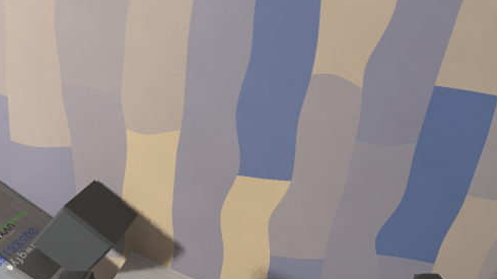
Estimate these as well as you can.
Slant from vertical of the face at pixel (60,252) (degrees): 90
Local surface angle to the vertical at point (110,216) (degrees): 0
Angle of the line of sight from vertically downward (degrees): 19
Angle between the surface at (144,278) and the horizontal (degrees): 90
